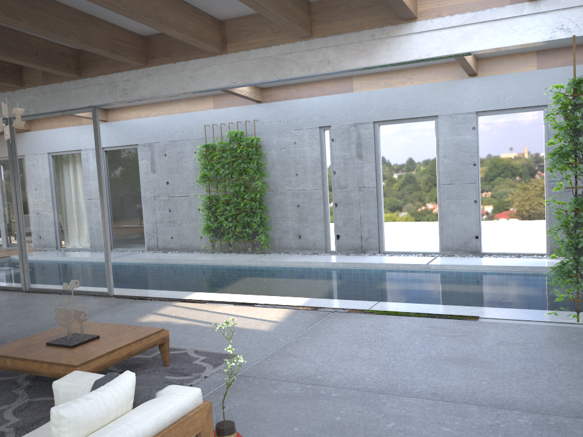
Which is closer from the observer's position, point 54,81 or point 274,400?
point 274,400

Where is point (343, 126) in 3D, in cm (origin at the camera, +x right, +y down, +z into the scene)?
(99, -175, 1082)

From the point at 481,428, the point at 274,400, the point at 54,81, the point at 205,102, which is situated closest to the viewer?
the point at 481,428

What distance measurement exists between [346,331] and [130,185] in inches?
352

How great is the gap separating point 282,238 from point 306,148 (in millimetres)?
1886

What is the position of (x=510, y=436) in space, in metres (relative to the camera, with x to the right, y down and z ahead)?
(1.31, 1.30, 3.40)

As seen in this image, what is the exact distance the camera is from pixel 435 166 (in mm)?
10202

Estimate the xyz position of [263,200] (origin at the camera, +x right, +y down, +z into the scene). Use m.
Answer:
(-0.56, -0.36, 11.61)

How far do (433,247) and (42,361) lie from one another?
7.58 meters

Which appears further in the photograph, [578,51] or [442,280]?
[578,51]

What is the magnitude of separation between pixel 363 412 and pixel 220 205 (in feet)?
27.8

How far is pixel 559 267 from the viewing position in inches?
213

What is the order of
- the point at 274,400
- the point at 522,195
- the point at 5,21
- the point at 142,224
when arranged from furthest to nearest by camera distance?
the point at 142,224
the point at 522,195
the point at 5,21
the point at 274,400

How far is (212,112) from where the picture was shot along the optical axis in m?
12.1

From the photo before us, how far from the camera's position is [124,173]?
44.0 feet

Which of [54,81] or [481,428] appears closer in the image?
[481,428]

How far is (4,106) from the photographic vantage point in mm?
3974

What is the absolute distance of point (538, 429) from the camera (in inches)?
136

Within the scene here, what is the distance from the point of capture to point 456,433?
347cm

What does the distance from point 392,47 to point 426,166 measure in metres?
4.58

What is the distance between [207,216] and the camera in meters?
12.0

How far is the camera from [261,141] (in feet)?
38.1

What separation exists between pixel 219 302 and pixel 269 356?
2.44 m
